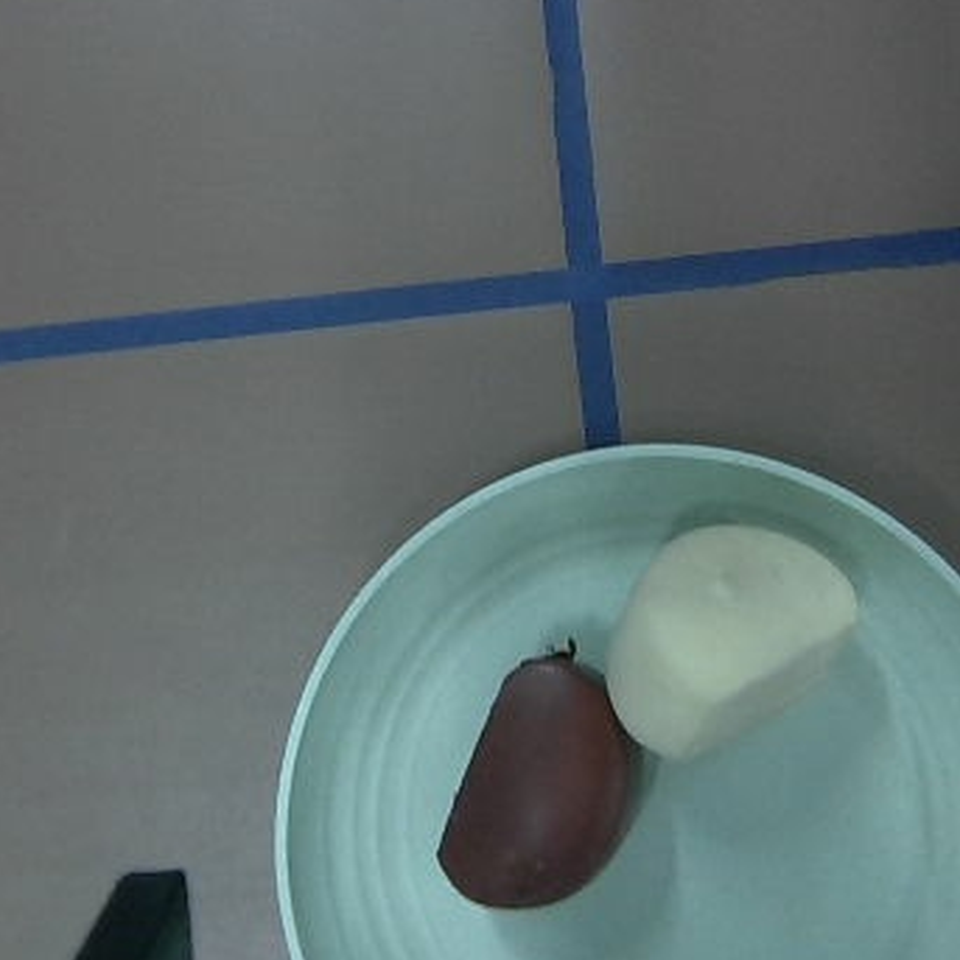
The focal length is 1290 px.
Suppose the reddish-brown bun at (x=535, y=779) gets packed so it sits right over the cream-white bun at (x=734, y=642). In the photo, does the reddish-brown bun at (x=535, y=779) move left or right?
right

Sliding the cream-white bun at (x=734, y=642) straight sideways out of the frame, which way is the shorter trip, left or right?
right

